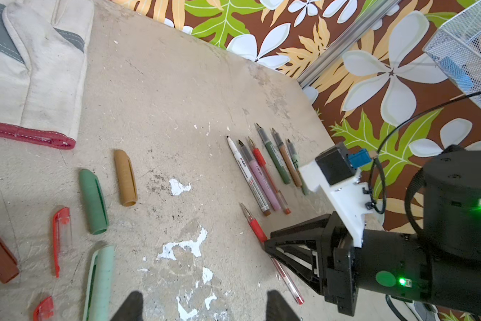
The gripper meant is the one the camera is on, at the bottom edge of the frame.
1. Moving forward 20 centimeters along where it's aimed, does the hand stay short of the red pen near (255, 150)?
Yep.
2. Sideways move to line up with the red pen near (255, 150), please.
Right by 87 millimeters.
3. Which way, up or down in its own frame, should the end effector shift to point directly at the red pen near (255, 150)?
Down.
